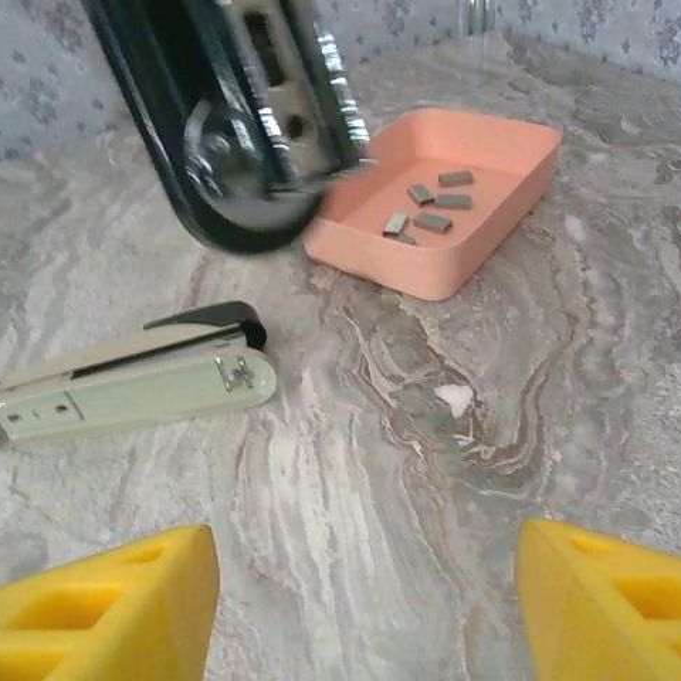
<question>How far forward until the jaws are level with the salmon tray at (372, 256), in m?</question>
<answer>about 0.260 metres</answer>
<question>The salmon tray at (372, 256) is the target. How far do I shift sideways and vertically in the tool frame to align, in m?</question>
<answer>0.007 metres to the right, 0.026 metres down</answer>
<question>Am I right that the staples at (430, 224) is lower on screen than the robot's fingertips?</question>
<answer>no</answer>
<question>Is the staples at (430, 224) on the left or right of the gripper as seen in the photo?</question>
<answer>right</answer>
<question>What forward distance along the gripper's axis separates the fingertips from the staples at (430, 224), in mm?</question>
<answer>about 324 millimetres</answer>
